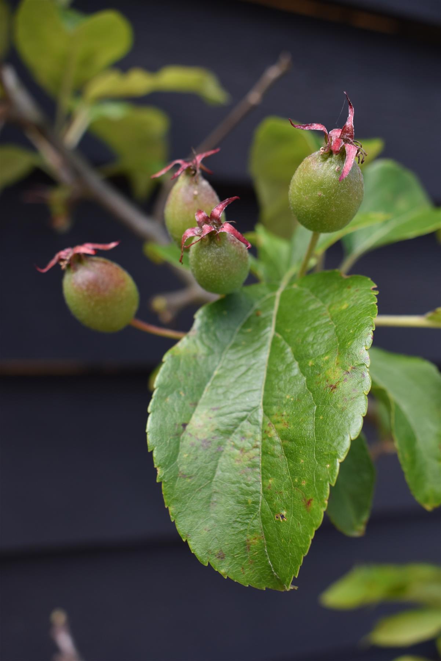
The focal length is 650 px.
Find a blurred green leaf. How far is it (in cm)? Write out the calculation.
Pixel: (156, 83)
Endpoints: (88, 83), (220, 83)
Size in the image = 220 - 88 = 132 px
Real size ≈ 5.3 cm
Distance = focal length * real size / size in the image = 650 * 5.3 / 132 = 26.1 cm
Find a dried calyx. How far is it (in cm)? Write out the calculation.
Pixel: (340, 141)
Endpoints: (290, 119), (359, 162)
Size in the image = sqrt((359 - 290)^2 + (162 - 119)^2) = 81 px
Real size ≈ 1.7 cm
Distance = focal length * real size / size in the image = 650 * 1.7 / 81 = 13.6 cm
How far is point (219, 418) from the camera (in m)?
0.146
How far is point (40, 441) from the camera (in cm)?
34.1
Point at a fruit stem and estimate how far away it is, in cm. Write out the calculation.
Pixel: (156, 329)
Endpoints: (130, 322), (184, 336)
Size in the image = sqrt((184 - 130)^2 + (336 - 322)^2) = 56 px
Real size ≈ 1.5 cm
Distance = focal length * real size / size in the image = 650 * 1.5 / 56 = 17.4 cm
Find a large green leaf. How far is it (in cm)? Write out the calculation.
Pixel: (261, 419)
Endpoints: (216, 567), (308, 276)
Size in the image = sqrt((308 - 216)^2 + (567 - 276)^2) = 305 px
Real size ≈ 6.7 cm
Distance = focal length * real size / size in the image = 650 * 6.7 / 305 = 14.3 cm
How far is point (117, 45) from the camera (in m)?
0.261
